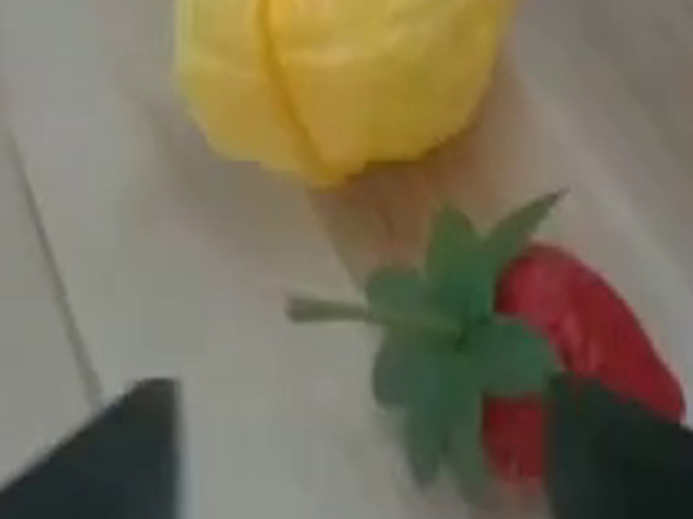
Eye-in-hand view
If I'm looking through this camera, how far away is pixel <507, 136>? 7.0 in.
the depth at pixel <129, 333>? 6.8 in.
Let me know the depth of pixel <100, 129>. 7.5 in.
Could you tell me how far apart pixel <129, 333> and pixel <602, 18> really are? 3.8 in.
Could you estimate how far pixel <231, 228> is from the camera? 7.0 in.
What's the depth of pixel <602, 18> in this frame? 7.3 in.
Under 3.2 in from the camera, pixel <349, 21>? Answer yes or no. No.
